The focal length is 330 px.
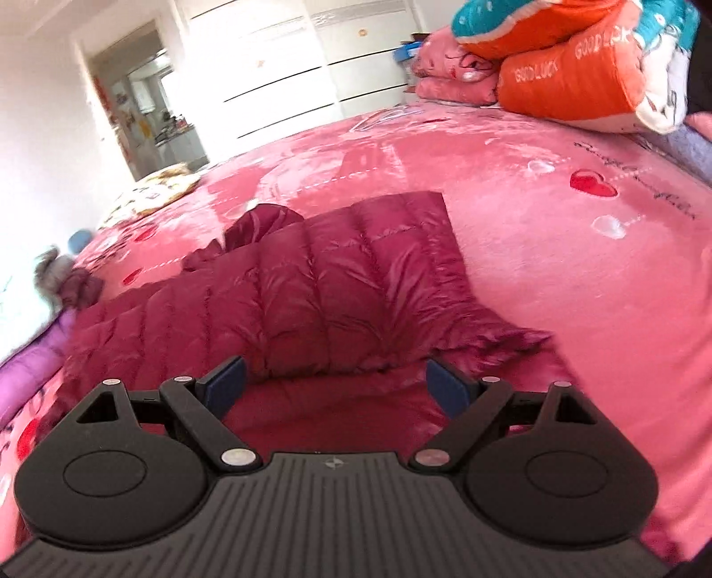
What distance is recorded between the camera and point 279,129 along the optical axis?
211.4 cm

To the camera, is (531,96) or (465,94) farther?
(465,94)

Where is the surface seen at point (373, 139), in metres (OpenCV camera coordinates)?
(0.063, -0.417, 0.807)

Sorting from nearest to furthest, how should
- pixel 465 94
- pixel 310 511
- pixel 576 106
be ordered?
pixel 310 511, pixel 576 106, pixel 465 94

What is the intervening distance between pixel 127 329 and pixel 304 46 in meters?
2.314

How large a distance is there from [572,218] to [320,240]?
0.308 meters

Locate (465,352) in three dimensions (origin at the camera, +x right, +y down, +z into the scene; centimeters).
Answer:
(7.9, 3.9, 21.4)

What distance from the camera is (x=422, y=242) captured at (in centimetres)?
27.6

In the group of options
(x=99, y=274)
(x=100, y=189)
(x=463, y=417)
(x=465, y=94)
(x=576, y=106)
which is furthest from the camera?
(x=100, y=189)

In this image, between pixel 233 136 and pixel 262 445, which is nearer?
pixel 262 445

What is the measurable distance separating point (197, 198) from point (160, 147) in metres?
2.659

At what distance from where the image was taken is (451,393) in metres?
0.108

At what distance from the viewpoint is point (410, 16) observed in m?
1.769

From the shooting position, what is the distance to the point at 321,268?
277mm

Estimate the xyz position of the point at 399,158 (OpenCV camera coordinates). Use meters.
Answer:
(0.100, -0.278, 0.618)

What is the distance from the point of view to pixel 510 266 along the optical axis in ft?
1.004

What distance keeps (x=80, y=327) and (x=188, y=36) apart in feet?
7.578

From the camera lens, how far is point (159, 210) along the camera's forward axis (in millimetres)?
885

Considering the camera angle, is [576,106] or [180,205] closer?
[576,106]

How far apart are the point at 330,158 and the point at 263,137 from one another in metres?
1.698

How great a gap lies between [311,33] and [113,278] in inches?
84.38

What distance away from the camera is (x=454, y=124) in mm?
750

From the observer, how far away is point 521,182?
425mm
